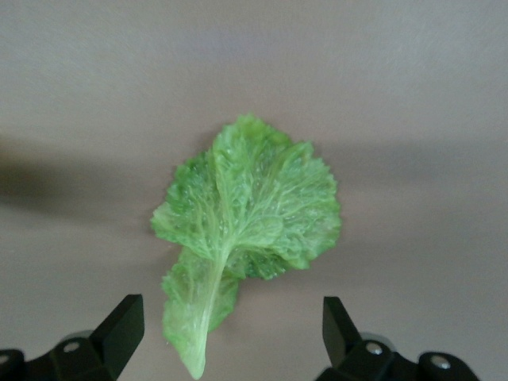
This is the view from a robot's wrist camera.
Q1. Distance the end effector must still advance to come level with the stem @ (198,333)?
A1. Something like 3 cm.

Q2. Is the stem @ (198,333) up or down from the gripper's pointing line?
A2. Move the gripper down.

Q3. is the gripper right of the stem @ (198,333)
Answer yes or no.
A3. yes

